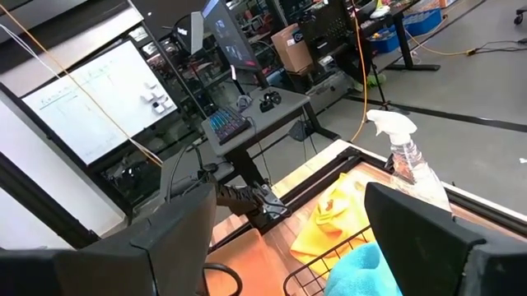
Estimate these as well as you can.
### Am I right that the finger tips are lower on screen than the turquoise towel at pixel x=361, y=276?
no

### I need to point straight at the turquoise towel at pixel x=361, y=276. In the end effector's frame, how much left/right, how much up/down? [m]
0.133m to the right, then 0.280m down

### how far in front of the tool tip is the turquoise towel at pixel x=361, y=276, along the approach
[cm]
22.4cm

